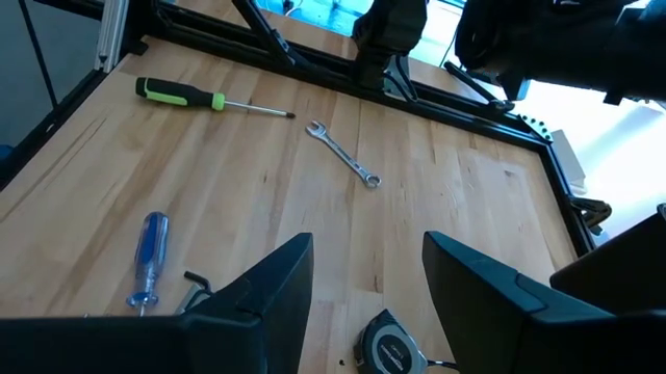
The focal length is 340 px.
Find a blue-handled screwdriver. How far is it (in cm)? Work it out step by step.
Position in the image: (151, 248)
Opposite edges: (135, 261), (162, 266)
Size in pixels = sqrt((162 - 135)^2 + (266 - 261)^2) = 27 px
Actual size: about 2.5 cm
Distance from the camera = focal length * actual size / size in pixels = 340 * 2.5 / 27 = 31.5 cm
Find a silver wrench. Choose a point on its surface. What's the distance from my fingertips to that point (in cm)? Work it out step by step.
Where the fingertips would meet: at (372, 245), depth: about 10.9 cm
Silver wrench: at (315, 130), depth: about 50.2 cm
Ahead = object depth - fingertip depth = 50.2 - 10.9 = 39.3 cm
Right of the fingertips: about -4.6 cm
Down from the fingertips: about -10.4 cm
Total distance = sqrt(ahead^2 + right^2 + down^2) = sqrt(39.3^2 + (-4.6)^2 + (-10.4)^2) = 40.9 cm
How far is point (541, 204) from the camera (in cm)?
55.7
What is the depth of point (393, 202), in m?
0.468
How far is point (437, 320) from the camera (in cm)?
38.2
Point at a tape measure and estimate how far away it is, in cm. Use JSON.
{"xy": [387, 353], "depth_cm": 31.3}
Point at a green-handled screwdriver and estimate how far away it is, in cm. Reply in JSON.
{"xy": [172, 92], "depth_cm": 43.9}
